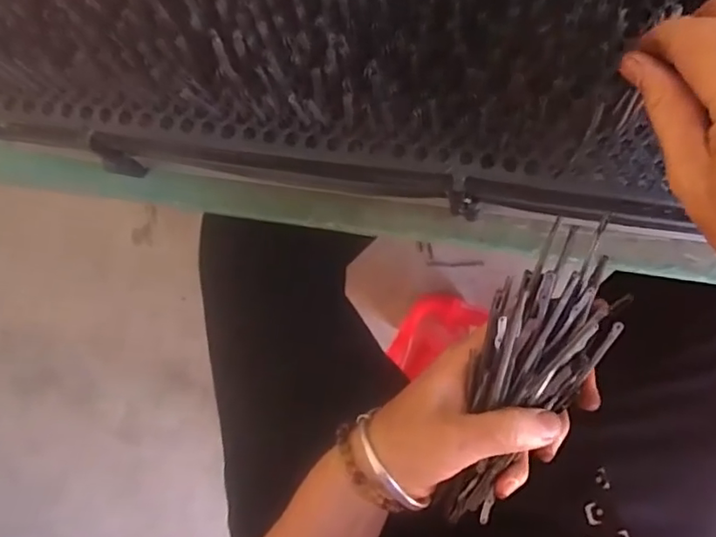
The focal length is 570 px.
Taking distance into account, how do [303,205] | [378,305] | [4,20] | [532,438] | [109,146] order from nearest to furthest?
[532,438] → [4,20] → [109,146] → [303,205] → [378,305]

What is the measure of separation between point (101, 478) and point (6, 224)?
507 mm

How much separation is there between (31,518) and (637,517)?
1.165 metres

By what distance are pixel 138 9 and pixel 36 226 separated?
964 mm

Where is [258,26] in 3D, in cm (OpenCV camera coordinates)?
(-4.8, -11.9, 29.4)

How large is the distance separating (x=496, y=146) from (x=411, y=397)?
0.139 meters

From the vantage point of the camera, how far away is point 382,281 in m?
0.979

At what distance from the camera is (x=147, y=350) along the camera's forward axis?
106.8 centimetres

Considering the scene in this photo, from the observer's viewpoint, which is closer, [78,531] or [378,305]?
[378,305]

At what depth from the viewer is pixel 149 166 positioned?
16.13 inches

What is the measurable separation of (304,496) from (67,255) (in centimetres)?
92.8

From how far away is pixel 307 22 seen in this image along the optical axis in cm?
28.9

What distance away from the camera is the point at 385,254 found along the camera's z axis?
973 mm

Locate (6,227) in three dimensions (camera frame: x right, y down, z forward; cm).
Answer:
(-65.6, -7.5, 116.6)

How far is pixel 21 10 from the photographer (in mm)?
320

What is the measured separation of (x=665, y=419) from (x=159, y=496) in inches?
38.70

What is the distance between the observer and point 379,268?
976 mm

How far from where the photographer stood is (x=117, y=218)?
1.070 metres

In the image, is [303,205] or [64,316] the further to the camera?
[64,316]

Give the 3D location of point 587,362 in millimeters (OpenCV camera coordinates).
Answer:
(116, 47, 278)

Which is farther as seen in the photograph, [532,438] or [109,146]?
[109,146]

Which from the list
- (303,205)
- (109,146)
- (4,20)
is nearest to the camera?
(4,20)

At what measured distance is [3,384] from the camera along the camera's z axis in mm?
1185
